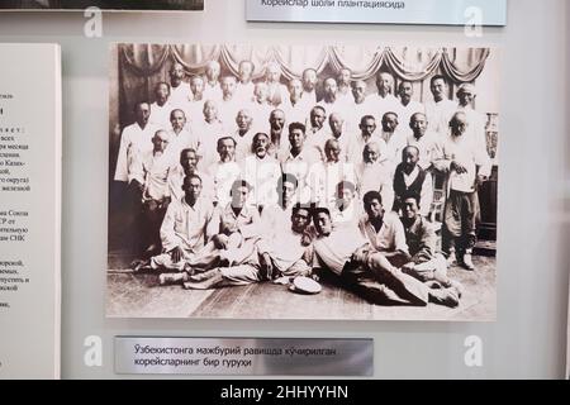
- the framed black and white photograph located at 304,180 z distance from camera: 110.3cm
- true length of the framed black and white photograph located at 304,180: 41.5cm
